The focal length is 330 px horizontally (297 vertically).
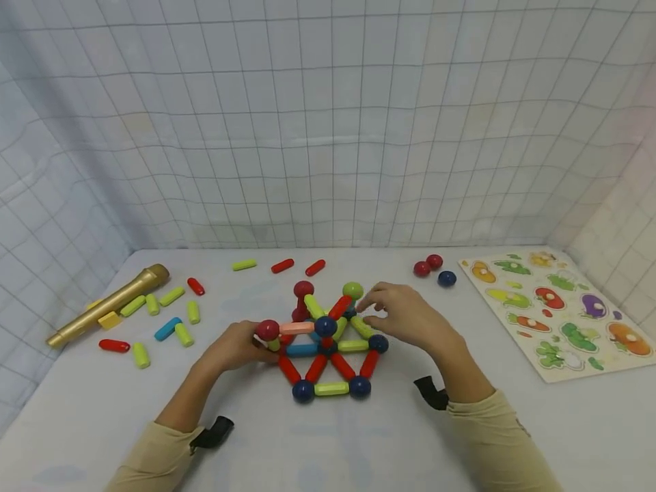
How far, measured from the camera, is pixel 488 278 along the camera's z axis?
2.230 feet

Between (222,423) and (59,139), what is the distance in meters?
0.580

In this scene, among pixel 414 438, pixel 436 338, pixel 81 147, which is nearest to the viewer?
pixel 436 338

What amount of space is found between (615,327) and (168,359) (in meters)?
0.780

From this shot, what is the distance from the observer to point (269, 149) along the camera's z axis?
56.9 cm

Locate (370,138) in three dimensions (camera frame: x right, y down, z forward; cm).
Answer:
(7.3, -20.4, 56.3)

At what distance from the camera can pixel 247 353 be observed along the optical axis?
47.3 cm

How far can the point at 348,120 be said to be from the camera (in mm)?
541

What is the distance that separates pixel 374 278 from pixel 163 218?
0.477 meters

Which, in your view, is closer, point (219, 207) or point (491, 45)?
point (491, 45)

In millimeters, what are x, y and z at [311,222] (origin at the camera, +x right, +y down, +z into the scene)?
(-35, -56, 701)

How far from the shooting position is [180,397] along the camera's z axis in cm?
40.4

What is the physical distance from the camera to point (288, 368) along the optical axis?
520 millimetres

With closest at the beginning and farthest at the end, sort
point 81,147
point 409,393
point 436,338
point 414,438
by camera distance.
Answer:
point 436,338
point 414,438
point 409,393
point 81,147

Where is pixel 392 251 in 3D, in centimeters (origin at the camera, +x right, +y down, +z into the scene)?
(14.7, 1.5, 75.3)

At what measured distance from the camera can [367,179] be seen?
623mm

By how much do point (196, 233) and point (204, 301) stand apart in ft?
0.612

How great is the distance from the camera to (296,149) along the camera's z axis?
569 mm

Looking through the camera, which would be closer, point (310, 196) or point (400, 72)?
point (400, 72)

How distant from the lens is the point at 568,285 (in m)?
0.664

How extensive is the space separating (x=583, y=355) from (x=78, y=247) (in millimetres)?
904

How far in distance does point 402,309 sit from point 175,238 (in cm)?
56.7

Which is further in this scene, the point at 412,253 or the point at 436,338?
the point at 412,253
